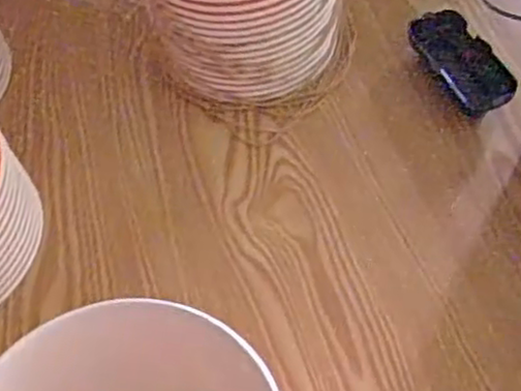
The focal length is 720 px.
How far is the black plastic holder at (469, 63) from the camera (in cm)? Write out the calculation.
Edges: (422, 14), (500, 107)
Physical span ≈ 10.4 cm
Span in the image = √((500 - 422)² + (107 - 14)²) = 121 px
Distance from the camera = focal length · physical span / span in the image = 720 · 10.4 / 121 = 61.9 cm
